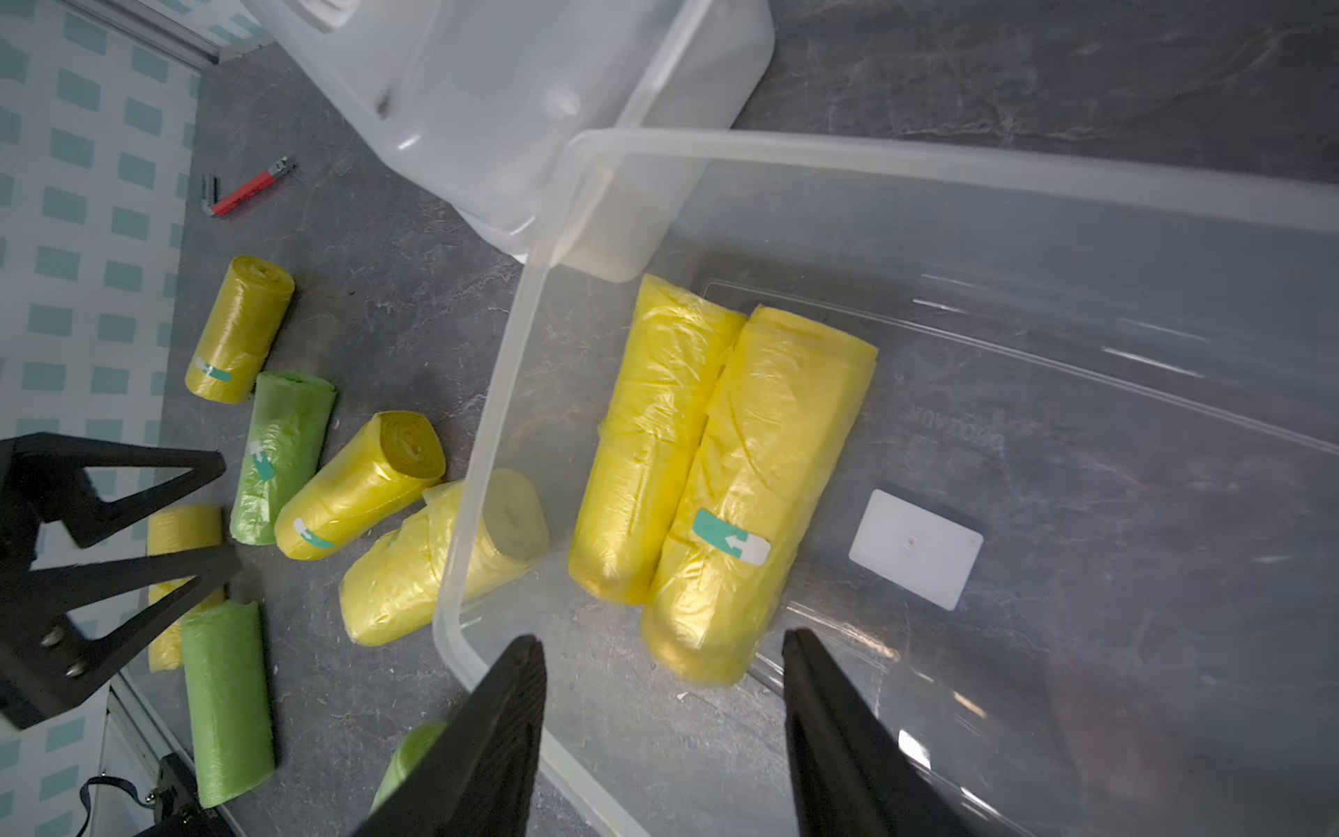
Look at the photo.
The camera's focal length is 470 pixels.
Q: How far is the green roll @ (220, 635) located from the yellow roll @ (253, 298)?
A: approximately 275 mm
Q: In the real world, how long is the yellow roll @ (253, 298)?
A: approximately 132 mm
